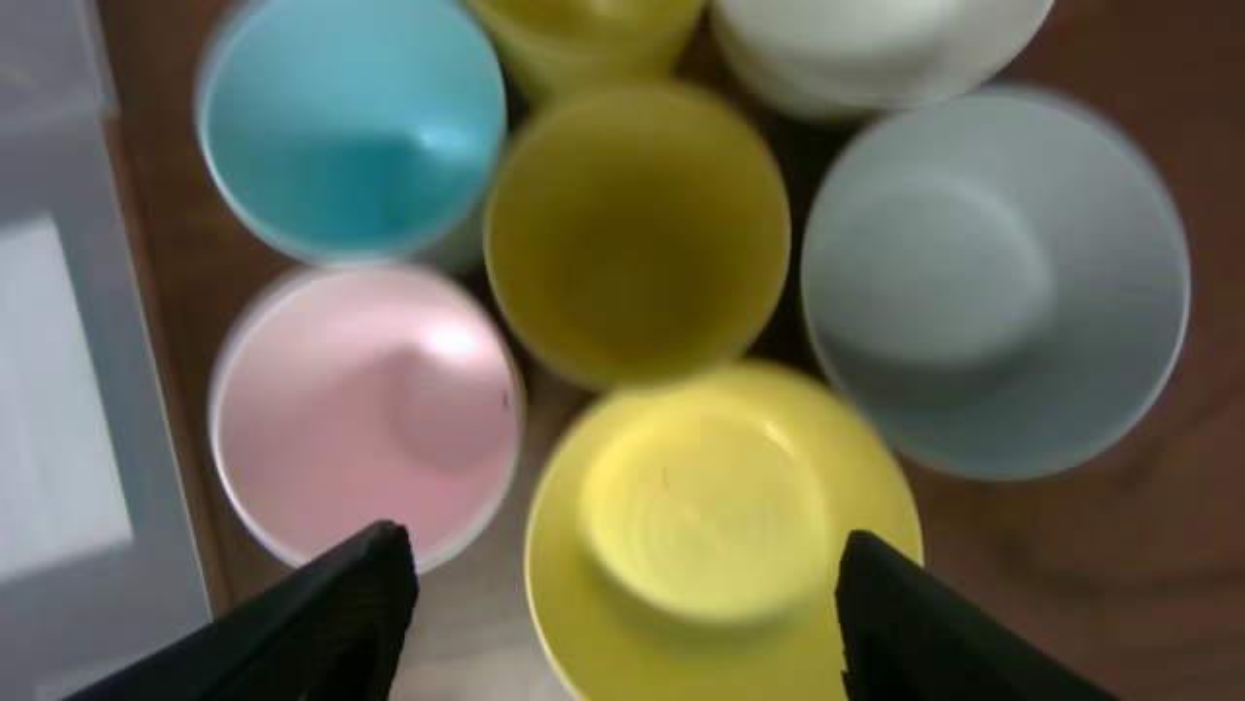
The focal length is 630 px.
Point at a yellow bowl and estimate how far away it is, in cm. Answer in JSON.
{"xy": [668, 532], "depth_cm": 23.0}
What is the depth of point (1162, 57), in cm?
24.1
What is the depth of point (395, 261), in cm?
15.6
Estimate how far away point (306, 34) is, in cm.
16.8
